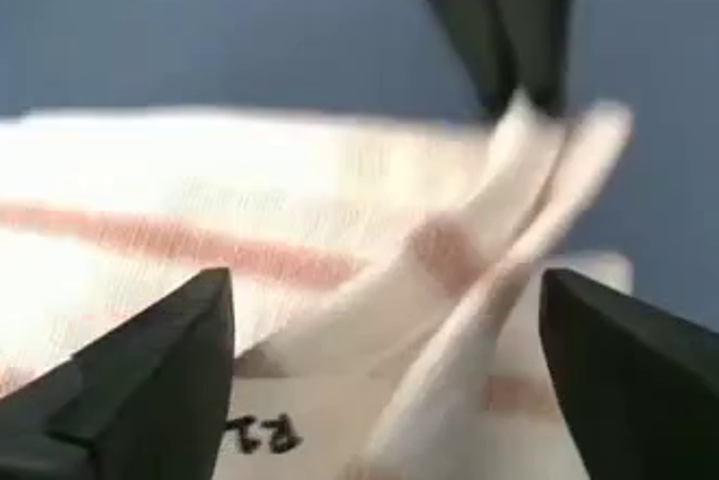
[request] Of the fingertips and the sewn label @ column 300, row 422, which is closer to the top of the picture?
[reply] The fingertips are closer to the top edge than the sewn label @ column 300, row 422.
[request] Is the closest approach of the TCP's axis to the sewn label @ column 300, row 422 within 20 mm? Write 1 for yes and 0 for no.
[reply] 0
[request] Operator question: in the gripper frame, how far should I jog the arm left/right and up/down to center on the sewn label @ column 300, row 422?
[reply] It's 15 mm left and 28 mm down in the gripper's frame.
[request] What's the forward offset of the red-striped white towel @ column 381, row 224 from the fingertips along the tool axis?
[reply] Looks like 46 mm.
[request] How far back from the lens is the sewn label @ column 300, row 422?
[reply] About 129 mm.
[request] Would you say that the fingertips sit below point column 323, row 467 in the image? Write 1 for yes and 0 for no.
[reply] 0.
